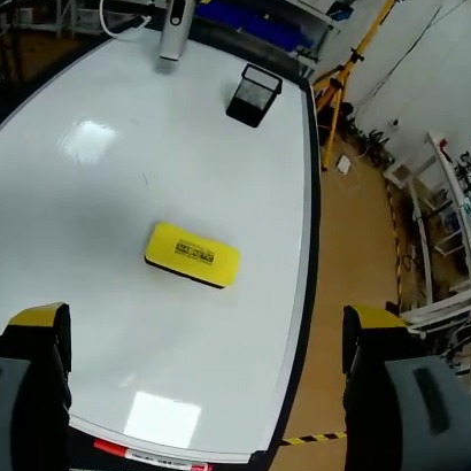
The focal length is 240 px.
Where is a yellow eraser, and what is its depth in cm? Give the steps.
Position in the image: (205, 261)
Edge pixels: (149, 240), (235, 271)
Apparent span = √((235 - 149)² + (271 - 240)²) = 91 px
Physical span ≈ 11.0 cm
Depth = focal length × physical span / apparent span = 240 × 11.0 / 91 = 29.0 cm
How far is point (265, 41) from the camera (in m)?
1.521
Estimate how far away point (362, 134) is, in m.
2.232
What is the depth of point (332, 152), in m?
1.905
